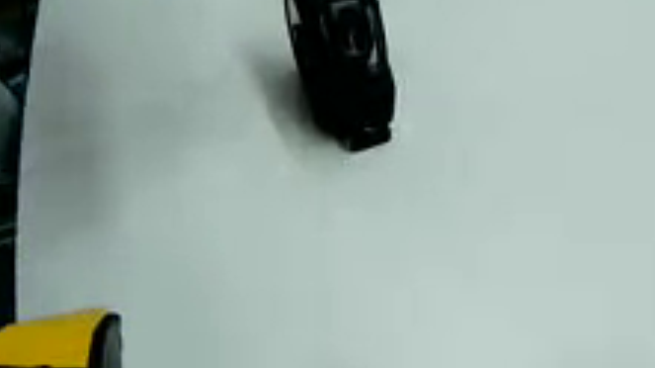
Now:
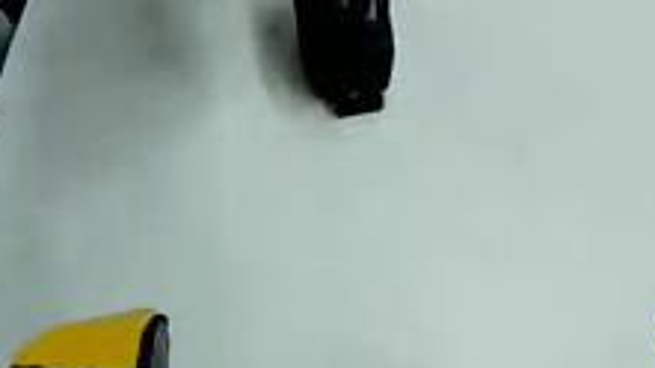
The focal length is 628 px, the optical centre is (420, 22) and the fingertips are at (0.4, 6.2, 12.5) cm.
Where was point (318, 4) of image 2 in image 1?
[325, 55]
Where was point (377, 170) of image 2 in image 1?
[392, 202]
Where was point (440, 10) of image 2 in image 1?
[424, 44]
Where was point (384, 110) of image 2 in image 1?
[393, 142]
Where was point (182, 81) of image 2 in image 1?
[194, 135]
